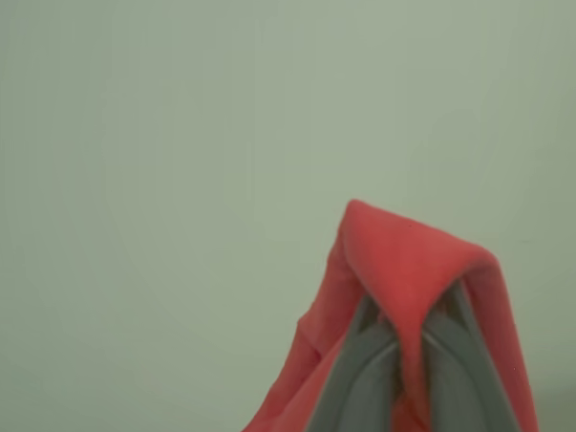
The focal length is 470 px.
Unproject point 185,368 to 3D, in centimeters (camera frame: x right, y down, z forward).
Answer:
(-12.7, 19.5, 65.1)

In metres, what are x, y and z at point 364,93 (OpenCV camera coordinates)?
(0.098, -0.162, 0.613)

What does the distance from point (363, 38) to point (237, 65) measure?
0.528ft

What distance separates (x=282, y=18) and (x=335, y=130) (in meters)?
0.146

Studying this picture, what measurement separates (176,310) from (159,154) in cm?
19.2

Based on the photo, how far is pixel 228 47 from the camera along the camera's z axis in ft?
1.866

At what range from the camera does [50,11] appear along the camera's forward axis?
52.8 centimetres

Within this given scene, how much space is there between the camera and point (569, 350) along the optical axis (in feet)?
2.356

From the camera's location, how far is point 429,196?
662mm

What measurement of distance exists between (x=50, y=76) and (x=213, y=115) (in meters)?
0.159

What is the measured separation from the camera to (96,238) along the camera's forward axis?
59.1 cm

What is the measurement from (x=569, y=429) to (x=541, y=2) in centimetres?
58.0

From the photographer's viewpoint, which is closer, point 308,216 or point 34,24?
point 34,24

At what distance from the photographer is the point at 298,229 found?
2.117 ft

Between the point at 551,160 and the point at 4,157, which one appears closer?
the point at 4,157

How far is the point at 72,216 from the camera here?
579 millimetres

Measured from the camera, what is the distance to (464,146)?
2.156 ft

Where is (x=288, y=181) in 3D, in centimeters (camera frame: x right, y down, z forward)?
(0.0, -4.5, 62.4)

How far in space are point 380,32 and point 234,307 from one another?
1.325 feet

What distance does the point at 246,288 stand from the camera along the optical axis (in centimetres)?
64.7

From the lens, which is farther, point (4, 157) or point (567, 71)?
point (567, 71)
